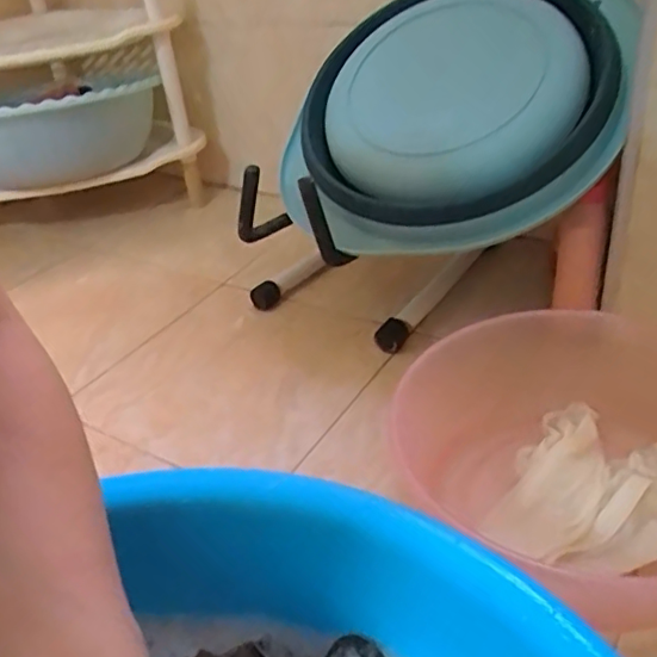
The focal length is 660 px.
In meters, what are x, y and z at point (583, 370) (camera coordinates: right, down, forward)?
(0.252, 0.041, 0.655)

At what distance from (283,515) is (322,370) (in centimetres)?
39.4

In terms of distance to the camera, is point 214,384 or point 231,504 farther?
point 214,384

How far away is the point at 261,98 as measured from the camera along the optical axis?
1039mm

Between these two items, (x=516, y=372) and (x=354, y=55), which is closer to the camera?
(x=516, y=372)

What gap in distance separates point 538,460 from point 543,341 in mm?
154

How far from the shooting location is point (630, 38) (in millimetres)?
615

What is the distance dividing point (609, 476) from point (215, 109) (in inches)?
35.04

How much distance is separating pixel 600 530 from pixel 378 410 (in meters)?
0.251

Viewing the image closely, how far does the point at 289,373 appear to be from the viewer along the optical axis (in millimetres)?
770

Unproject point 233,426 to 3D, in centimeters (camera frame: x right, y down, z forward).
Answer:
(-10.0, 10.3, 70.1)

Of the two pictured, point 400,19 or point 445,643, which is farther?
point 400,19

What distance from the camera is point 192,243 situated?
1.080 metres

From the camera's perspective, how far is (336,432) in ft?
2.233

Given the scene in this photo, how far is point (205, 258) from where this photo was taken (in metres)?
1.059

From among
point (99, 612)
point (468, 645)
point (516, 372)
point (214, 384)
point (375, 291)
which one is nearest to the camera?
point (99, 612)

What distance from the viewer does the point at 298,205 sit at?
2.340ft

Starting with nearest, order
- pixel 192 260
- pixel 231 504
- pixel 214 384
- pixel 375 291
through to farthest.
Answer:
pixel 231 504 → pixel 214 384 → pixel 375 291 → pixel 192 260

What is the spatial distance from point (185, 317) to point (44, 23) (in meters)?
0.670

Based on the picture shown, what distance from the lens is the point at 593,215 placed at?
2.309ft

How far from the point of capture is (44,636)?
27.6cm

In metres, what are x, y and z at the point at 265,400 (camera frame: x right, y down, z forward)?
(-0.070, 0.079, 0.735)

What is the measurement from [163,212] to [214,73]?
0.246m
